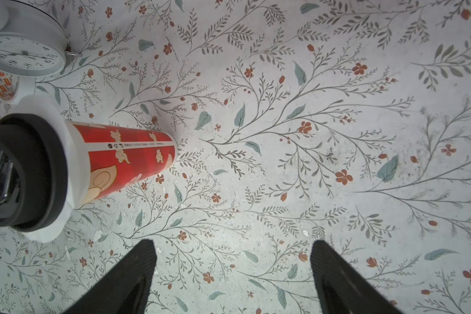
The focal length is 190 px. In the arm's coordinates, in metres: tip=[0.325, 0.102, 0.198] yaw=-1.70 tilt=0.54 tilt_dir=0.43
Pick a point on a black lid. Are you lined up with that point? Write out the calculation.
Black lid: at (18, 163)
Going straight down, the gripper lands at: (273, 179)
Offset right in the picture ≈ -0.155 m
Offset up in the picture ≈ 0.035 m
Picture right, in the arm's axes = (cos(yaw), sin(yaw)) = (cos(-1.70), sin(-1.70)) = (-0.129, -0.992)
Picture up, in the arm's axes = (-sin(yaw), cos(yaw)) = (0.992, -0.129)
Move = offset right × picture right + offset up × picture up = -0.155 × (-0.129, -0.992) + 0.035 × (0.992, -0.129) = (0.055, 0.149) m
Goal = tip + move = (0.325, 0.102) + (0.055, 0.149) = (0.380, 0.251) m
Distance to move = √(0.055² + 0.149²) = 0.159 m
Lined up (within 0.02 m)? 0.159 ≥ 0.02, so no
